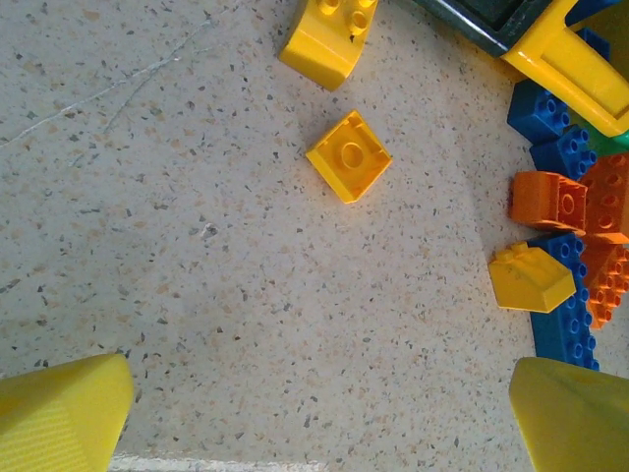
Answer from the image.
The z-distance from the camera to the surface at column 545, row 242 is 9.4 in.
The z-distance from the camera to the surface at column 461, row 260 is 8.9 in.
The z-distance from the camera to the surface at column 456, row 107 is 9.1 in.
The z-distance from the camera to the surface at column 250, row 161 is 6.6 in.
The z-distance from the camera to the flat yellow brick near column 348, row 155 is 7.0 in.
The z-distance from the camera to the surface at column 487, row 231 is 9.4 in.
